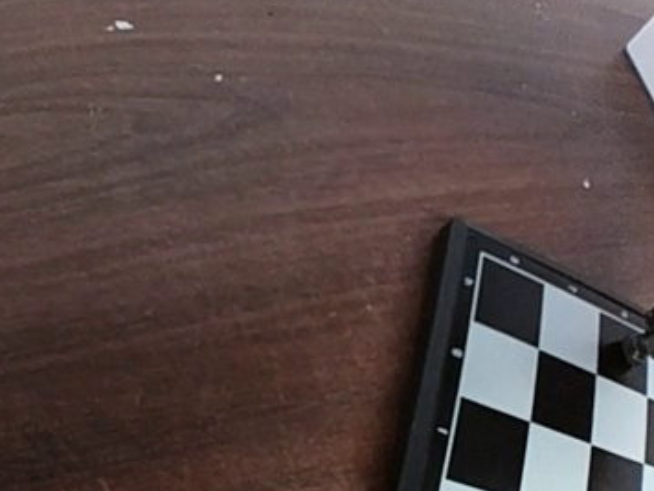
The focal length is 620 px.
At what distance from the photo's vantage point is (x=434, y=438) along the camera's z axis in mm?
205

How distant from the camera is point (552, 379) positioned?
232 millimetres

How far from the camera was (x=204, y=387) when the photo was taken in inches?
8.09

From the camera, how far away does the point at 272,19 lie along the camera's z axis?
303 mm

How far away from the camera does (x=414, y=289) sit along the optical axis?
0.251 metres

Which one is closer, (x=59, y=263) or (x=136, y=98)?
(x=59, y=263)

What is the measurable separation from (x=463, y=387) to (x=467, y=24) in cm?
23.3

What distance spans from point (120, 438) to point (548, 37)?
0.351 meters

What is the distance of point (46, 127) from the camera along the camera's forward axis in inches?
9.24

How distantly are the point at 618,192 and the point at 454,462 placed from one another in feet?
0.675

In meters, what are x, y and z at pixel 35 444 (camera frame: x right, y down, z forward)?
(-0.095, 0.062, 0.178)

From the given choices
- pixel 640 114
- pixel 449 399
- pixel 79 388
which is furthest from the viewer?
pixel 640 114

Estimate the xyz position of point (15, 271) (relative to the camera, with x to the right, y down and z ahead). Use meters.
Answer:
(-0.111, 0.007, 0.203)

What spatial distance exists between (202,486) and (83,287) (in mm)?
81

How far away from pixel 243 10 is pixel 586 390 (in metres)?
0.241

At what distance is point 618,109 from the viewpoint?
0.370 metres

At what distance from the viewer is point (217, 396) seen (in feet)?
0.674

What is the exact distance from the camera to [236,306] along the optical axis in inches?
8.81

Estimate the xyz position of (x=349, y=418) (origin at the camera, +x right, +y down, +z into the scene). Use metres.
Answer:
(0.008, 0.062, 0.216)

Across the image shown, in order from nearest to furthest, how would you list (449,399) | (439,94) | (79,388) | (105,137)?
(79,388), (449,399), (105,137), (439,94)

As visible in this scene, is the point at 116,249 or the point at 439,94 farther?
the point at 439,94

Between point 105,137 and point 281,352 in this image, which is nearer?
point 281,352
